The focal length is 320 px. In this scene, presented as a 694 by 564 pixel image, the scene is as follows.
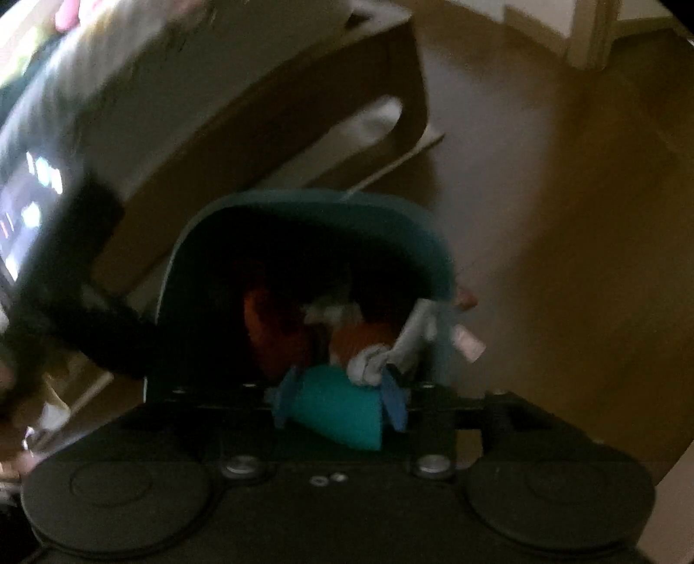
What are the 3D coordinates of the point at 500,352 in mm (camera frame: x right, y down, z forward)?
(235, 86, 465)

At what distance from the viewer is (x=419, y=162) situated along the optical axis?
569mm

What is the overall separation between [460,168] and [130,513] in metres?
0.633

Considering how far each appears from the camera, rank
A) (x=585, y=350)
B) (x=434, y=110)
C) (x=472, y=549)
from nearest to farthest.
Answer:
(x=472, y=549)
(x=585, y=350)
(x=434, y=110)

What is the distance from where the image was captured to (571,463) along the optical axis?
5.0cm

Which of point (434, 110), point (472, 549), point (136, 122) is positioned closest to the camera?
point (472, 549)

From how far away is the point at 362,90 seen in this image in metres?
0.359

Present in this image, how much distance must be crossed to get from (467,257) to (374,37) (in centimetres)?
36.7

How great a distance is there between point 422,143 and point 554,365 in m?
0.474

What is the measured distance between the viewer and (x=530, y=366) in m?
0.448

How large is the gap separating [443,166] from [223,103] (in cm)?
41.2

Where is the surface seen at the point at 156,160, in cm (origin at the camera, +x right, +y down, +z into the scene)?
(-22.8, -16.1, 30.3)

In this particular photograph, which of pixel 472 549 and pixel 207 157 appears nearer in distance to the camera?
pixel 472 549

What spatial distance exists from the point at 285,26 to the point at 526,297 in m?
0.517

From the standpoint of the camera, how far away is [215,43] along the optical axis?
0.231 m

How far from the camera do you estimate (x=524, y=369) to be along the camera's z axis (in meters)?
0.449

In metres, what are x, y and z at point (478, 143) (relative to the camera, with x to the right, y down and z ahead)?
(0.250, -0.305, 0.551)

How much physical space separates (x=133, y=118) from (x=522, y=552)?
40.7 cm

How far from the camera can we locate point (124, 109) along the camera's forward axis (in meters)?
0.229

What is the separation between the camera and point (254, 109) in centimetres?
31.0

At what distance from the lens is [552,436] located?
6.3 centimetres

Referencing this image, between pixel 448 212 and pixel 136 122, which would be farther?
pixel 448 212

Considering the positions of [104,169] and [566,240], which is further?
[566,240]
